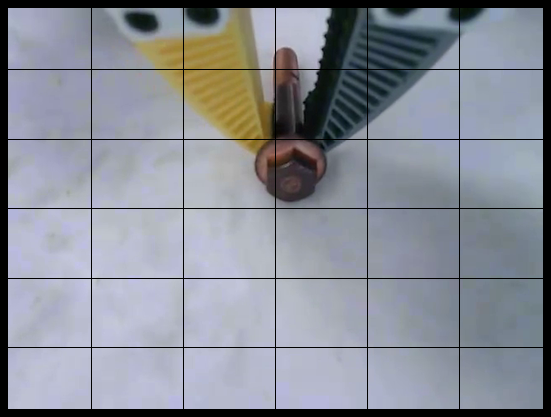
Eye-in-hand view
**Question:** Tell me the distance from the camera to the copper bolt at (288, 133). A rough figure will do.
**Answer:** Around 11 cm

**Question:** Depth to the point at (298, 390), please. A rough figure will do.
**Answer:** Around 8 cm

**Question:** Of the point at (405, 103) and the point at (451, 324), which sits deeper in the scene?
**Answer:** The point at (405, 103)

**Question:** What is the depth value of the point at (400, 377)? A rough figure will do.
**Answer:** Around 9 cm

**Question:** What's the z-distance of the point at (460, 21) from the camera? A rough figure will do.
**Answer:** Around 8 cm

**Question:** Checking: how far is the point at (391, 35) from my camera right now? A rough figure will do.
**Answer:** Around 8 cm

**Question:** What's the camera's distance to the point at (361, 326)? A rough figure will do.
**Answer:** Around 9 cm

